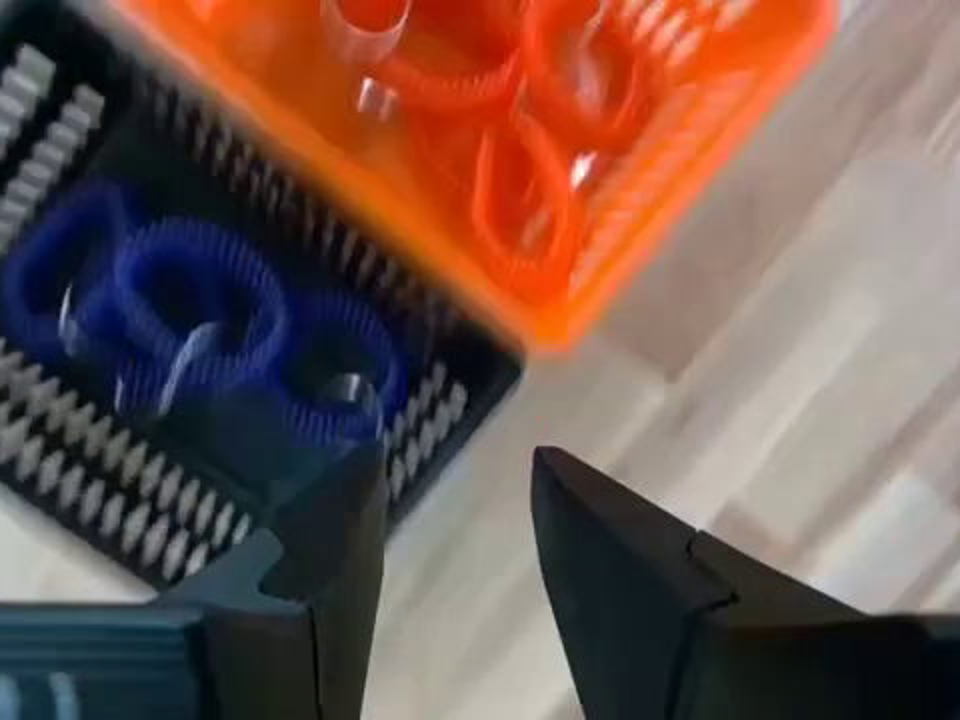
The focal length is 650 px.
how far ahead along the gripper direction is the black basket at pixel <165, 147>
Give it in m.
0.119 m
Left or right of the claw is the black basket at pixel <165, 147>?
Left
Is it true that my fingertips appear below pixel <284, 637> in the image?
No
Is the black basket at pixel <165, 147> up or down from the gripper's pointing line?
Up
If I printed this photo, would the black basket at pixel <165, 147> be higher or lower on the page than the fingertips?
Higher
